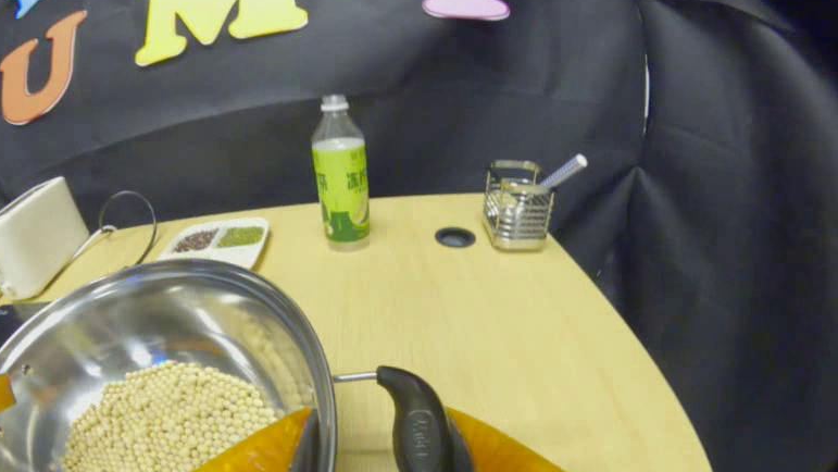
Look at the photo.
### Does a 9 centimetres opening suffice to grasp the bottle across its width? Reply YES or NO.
YES

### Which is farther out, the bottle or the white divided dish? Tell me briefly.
The more distant is the white divided dish.

